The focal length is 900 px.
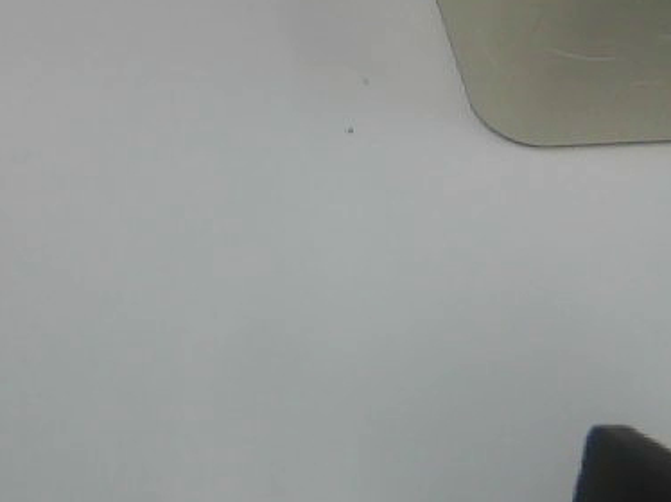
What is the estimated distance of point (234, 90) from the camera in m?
0.440

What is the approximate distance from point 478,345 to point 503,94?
0.405 ft

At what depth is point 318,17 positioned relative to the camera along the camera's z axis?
0.476 metres

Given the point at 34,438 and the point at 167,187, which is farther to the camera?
the point at 167,187

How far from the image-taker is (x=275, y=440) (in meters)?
0.341

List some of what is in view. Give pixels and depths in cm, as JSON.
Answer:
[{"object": "bare white table", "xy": [119, 217], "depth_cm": 38.9}]

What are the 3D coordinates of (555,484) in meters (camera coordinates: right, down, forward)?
(0.081, 0.088, 0.347)

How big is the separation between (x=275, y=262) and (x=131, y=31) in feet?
0.514

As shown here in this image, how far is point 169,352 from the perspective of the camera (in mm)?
356

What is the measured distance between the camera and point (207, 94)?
0.436m

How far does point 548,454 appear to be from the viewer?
1.160 feet

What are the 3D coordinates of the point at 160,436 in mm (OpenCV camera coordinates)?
(-66, 71, 336)

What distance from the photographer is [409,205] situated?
16.27 inches

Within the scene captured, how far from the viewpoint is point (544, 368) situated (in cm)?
37.5

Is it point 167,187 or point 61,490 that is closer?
point 61,490

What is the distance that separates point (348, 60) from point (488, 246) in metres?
0.126

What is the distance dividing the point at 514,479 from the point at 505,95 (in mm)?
178
